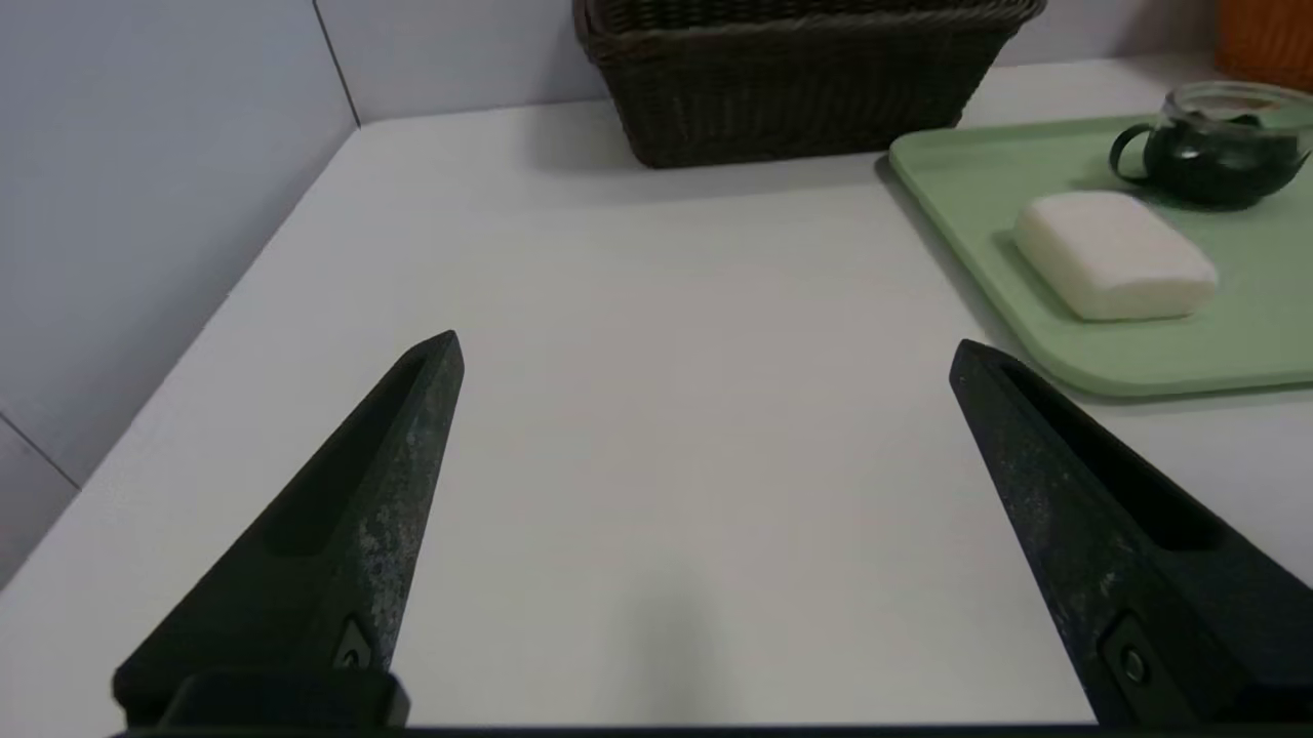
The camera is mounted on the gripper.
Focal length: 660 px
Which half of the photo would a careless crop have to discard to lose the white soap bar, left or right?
Right.

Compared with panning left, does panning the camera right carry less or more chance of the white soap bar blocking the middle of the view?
More.

